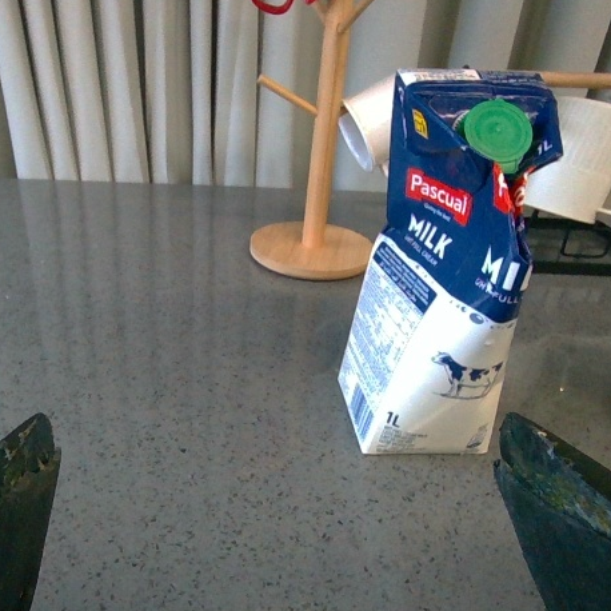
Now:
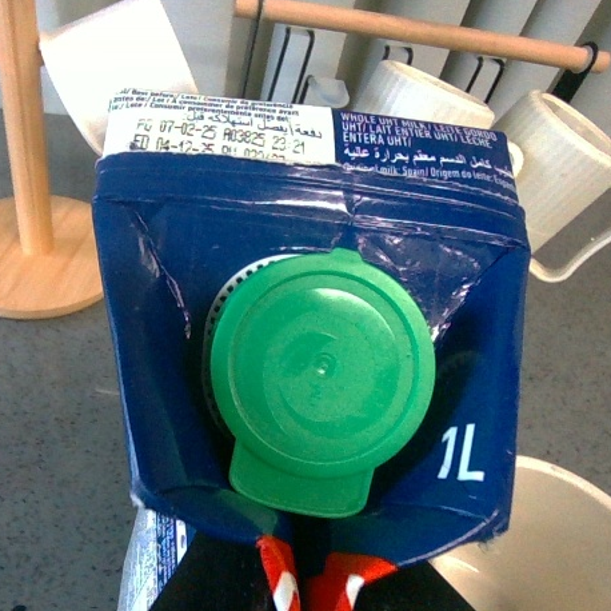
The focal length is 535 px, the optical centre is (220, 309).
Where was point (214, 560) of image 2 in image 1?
on the gripper
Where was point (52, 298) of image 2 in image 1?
[337, 266]
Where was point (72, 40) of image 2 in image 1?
[364, 98]
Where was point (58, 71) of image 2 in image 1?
[359, 114]
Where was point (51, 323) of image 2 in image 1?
[338, 282]
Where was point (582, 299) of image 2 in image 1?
out of view
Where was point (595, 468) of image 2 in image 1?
out of view
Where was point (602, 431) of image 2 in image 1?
out of view
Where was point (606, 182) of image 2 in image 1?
out of view
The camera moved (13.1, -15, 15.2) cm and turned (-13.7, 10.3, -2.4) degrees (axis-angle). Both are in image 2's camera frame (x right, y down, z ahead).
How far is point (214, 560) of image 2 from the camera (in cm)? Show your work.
In image 1: it moves with the camera, so can't triangulate
Depth by eye ≈ 6.3 cm
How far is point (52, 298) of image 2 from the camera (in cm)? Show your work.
In image 1: (337, 266)
Lens distortion: small
Corrected for the turn = (337, 266) rotated by (13.7, -10.3, 2.4) degrees = (246, 138)
Disparity in x = 246 − 52 = 194 px
Pixels from centre = 246 − 220 = 26 px
Depth = (focal length × move right − pixels from centre × move ahead) ÷ disparity = (535 × 13.1 − 26 × 15.2) ÷ 194 = (7008.5 − 395.2) ÷ 194 = 6613.3 ÷ 194 = 34.1 cm
